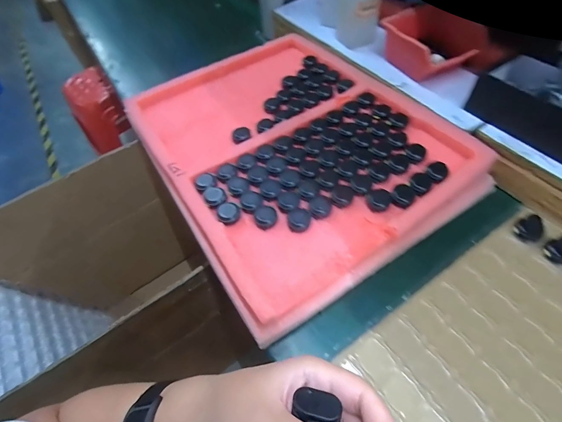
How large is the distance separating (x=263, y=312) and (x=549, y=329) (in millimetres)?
297

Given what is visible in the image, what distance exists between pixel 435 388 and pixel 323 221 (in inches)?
7.89

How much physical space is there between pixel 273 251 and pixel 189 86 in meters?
0.37

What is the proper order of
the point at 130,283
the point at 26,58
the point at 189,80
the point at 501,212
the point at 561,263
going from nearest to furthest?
1. the point at 561,263
2. the point at 501,212
3. the point at 189,80
4. the point at 130,283
5. the point at 26,58

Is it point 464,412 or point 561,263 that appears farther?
point 561,263

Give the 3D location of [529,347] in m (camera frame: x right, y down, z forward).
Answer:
(0.252, 0.138, 0.307)

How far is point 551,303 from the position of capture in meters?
0.33

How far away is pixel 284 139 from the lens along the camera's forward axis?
0.45 meters

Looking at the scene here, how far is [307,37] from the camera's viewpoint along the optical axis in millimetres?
589

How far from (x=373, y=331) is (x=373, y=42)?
1.597 feet

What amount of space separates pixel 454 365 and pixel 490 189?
0.24 metres

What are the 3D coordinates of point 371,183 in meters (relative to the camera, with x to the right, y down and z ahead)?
(0.117, -0.036, 0.392)

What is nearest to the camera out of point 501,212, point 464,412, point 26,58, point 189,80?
point 464,412

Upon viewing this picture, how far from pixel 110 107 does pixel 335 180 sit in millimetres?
1128

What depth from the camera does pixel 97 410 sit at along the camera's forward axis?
10.74 inches

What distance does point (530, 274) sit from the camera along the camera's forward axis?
0.35 m

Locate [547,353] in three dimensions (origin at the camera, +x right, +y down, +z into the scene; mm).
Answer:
(266, 142, 302)

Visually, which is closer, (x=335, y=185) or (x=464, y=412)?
(x=464, y=412)

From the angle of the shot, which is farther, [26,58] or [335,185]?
[26,58]

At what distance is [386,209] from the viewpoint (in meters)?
0.37

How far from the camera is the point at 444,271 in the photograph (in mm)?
363

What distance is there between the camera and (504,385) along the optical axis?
289 millimetres

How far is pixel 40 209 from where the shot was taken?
708 mm
